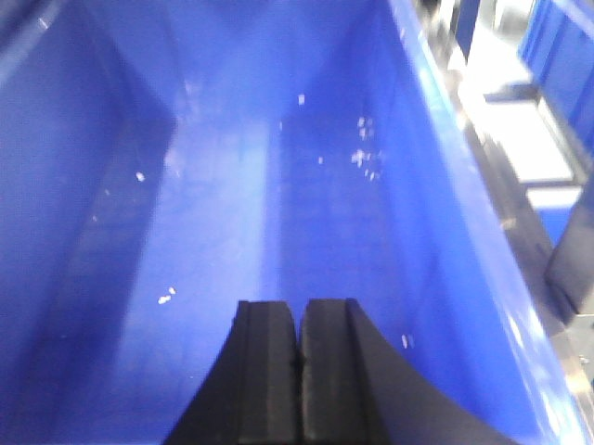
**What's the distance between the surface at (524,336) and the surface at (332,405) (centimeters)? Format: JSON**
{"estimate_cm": 15.8}

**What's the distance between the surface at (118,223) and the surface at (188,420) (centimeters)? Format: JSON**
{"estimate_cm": 44.0}

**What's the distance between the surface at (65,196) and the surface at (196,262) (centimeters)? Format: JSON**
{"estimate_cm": 14.0}

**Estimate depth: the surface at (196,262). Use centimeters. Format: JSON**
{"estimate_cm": 44.4}

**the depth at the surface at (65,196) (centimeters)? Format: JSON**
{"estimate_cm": 44.4}

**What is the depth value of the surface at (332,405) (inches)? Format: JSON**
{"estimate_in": 3.1}

